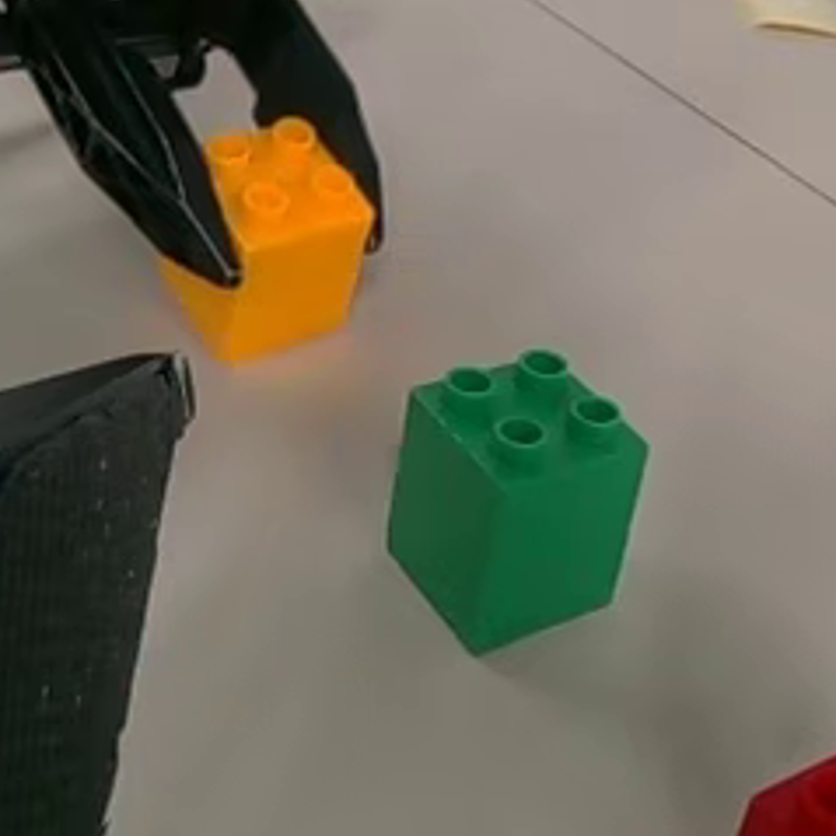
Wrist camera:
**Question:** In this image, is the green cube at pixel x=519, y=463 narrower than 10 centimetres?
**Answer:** Yes

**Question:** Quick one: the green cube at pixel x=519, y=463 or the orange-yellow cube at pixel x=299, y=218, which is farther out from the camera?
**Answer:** The orange-yellow cube

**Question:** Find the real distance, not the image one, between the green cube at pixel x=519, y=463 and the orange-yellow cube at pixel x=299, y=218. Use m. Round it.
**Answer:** 0.09 metres

